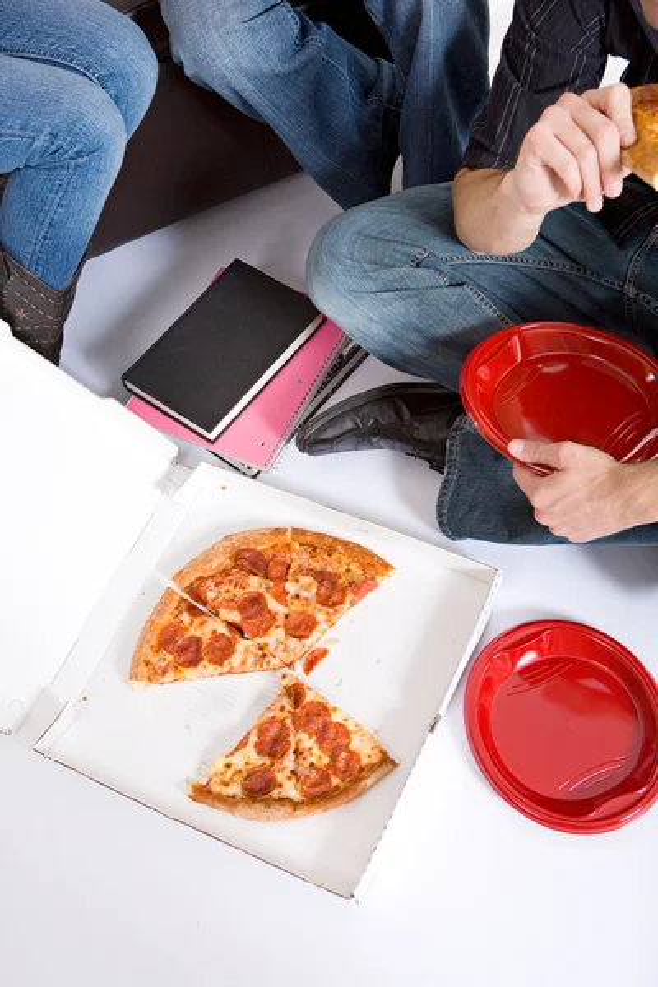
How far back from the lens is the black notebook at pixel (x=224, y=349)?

Estimated at 1.62 meters.

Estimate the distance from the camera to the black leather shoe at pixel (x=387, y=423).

Depth: 1.59 meters.

